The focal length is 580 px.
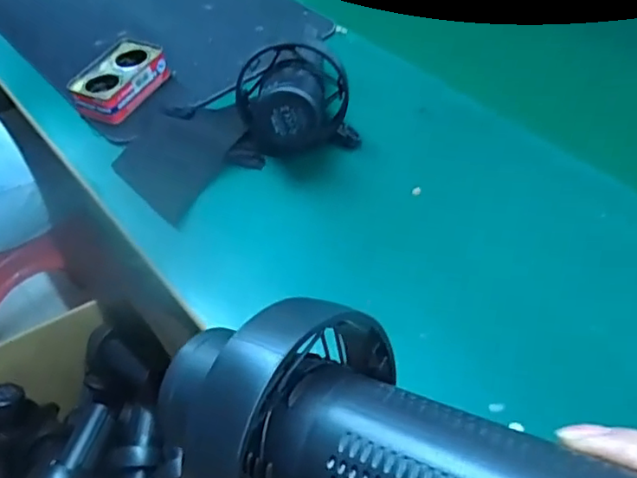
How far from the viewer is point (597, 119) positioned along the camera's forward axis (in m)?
1.402

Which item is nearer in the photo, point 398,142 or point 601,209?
point 601,209

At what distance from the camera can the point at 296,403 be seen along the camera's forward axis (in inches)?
8.00

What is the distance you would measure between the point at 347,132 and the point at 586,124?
1.142 m

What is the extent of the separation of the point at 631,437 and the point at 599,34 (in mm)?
1394

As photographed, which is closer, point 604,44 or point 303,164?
point 303,164

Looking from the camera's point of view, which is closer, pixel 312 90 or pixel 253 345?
pixel 253 345

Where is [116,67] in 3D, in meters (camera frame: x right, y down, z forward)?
(-0.213, -0.180, 0.607)

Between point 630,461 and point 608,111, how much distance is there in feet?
4.589

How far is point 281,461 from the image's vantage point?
198 millimetres

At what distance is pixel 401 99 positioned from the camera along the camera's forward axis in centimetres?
59.2

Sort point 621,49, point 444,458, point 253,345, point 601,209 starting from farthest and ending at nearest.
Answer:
point 621,49, point 601,209, point 253,345, point 444,458

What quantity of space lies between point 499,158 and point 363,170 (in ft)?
0.404

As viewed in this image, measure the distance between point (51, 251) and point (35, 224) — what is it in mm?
161

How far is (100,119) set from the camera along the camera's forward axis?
58.6cm

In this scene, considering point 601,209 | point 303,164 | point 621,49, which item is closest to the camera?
point 601,209

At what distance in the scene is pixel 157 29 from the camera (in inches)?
27.39

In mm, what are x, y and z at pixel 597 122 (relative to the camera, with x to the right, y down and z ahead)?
(663, -277, 1401)

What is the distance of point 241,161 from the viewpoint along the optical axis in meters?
0.533

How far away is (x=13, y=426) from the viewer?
0.861 metres

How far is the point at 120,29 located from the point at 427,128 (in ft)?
1.318

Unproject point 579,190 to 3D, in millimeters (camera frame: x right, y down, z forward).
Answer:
(222, -41, 503)

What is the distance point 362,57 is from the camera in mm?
647
